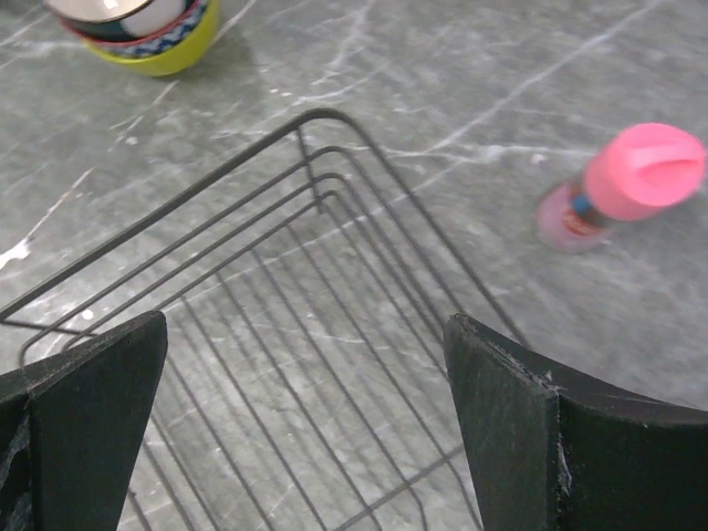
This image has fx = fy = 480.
From the look of it, the dish rack seen at <288, 288> is 35 centimeters from the camera.
From the camera's viewpoint, the farther of the small pink bottle seen at <625, 178> and the surface at <269, 481> is the surface at <269, 481>.
The surface at <320, 169> appears at a camera distance of 37 centimeters.
A straight line from the dish rack seen at <288, 288> to the small pink bottle seen at <625, 178> would be 22 centimeters long.
The surface at <602, 251> lies at roughly 35 centimeters from the camera.
Seen from the camera, the surface at <81, 167> lies at a depth of 37 centimeters.
Straight-line distance, the surface at <320, 169> to the surface at <602, 251>: 21 centimeters.
From the lens, the surface at <179, 237> is about 36 centimeters away.
